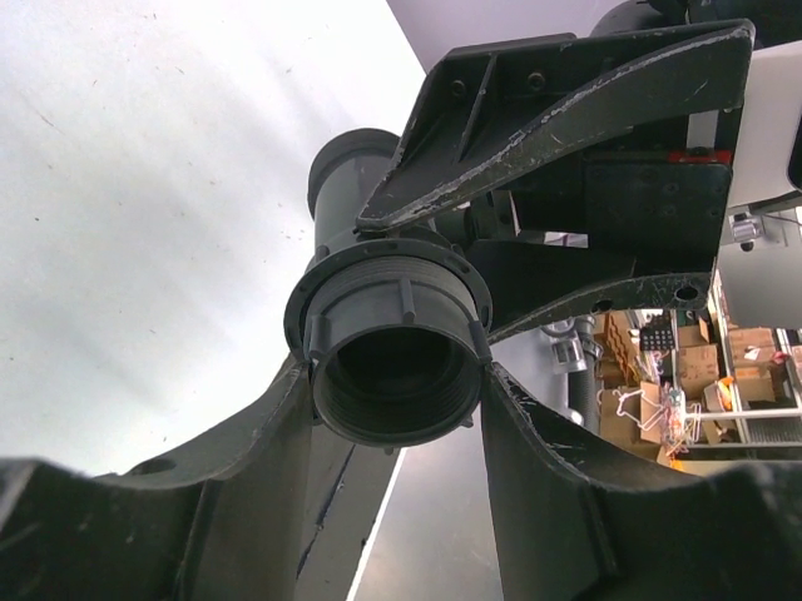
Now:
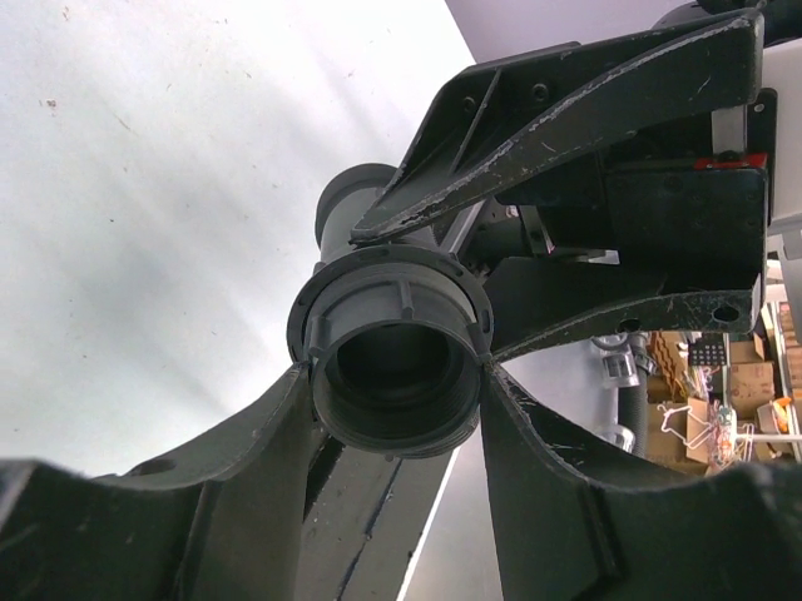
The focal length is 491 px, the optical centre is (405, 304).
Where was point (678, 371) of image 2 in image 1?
[631, 356]
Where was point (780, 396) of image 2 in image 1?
[723, 376]
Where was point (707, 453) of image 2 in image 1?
[659, 434]
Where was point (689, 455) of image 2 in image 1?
[644, 436]
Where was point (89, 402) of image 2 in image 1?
[18, 405]
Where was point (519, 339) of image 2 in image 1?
moved
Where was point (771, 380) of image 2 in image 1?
[715, 361]
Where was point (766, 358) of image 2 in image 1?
[710, 341]
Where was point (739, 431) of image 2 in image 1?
[688, 411]
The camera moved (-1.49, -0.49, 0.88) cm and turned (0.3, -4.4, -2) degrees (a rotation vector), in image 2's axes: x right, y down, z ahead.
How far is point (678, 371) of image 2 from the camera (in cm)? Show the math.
Match in image 1: (631, 356)
Lens distortion: small
With the camera's turn undone = (631, 356) rotated by (-0.3, 4.4, 2) degrees = (677, 370)
Shift in x = 677 - 678 = -1 px, too small to triangulate
Depth ≈ 360.7 cm
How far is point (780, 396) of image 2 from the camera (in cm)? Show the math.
Match in image 1: (723, 376)
Lens distortion: small
With the camera's turn undone = (723, 376) rotated by (-0.3, 4.4, 2) degrees = (777, 395)
Shift in x = 777 - 780 = -3 px, too small to triangulate
Depth ≈ 367.9 cm
